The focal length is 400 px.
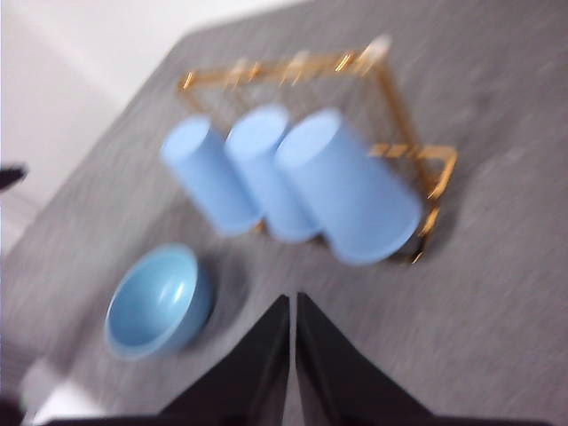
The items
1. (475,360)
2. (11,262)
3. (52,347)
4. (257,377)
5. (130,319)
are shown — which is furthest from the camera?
(11,262)

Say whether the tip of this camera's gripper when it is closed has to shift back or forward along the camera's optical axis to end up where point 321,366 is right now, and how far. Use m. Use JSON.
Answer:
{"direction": "back", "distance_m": 0.043}

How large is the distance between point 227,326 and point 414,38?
40.7 centimetres

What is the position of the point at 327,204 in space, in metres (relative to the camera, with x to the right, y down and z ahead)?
(0.026, -0.005, 0.285)

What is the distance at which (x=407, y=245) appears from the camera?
0.348 meters

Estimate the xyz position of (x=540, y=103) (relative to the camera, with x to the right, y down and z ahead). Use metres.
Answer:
(0.222, -0.096, 0.356)

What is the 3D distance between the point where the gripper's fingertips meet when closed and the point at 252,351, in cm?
3.8

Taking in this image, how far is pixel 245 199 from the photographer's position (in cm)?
40.7

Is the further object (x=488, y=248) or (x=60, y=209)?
(x=60, y=209)

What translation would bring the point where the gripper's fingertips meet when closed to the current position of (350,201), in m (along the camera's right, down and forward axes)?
(0.040, -0.037, 0.155)

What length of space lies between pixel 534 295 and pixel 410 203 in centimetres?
10.3

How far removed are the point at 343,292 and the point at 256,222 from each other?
123mm

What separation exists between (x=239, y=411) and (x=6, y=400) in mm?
594

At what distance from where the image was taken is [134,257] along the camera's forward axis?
1.874 feet

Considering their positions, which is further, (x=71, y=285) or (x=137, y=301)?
(x=71, y=285)

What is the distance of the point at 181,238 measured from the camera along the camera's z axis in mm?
538

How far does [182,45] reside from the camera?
949 mm

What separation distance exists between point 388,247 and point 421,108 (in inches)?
7.89

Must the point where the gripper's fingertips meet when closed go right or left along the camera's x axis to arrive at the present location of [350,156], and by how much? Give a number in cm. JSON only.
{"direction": "right", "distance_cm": 3.8}

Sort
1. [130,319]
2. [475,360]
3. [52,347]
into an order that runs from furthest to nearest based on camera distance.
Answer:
[52,347] → [130,319] → [475,360]

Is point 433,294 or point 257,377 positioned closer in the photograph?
point 257,377

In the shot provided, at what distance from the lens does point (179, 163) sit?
37.8 centimetres

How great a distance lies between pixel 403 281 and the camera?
33.4cm

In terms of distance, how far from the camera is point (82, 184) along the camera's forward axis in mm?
820

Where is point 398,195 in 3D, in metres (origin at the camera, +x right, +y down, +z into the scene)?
(0.077, -0.012, 0.290)

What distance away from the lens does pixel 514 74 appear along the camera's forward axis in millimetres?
388

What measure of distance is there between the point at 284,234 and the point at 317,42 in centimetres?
37.4
